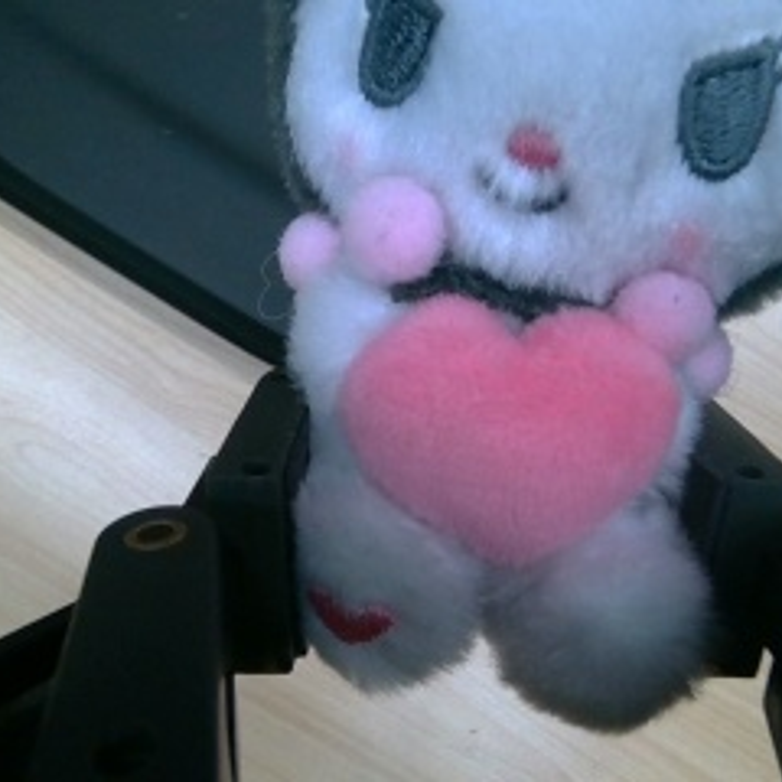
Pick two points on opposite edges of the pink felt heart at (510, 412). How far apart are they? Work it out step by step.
Actual size ≈ 2.9 cm
Edges: (412, 511), (608, 315)
Size in the image = √((608 - 412)² + (511 - 315)²) = 277 px
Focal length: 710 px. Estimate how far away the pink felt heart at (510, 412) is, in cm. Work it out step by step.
Depth = focal length × actual size / size in the image = 710 × 2.9 / 277 = 7.4 cm
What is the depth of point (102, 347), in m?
0.30
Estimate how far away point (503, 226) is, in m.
0.07
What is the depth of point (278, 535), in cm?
7.6
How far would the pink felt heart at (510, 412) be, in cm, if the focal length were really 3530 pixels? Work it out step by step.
Depth = focal length × actual size / size in the image = 3530 × 2.9 / 277 = 37.0 cm
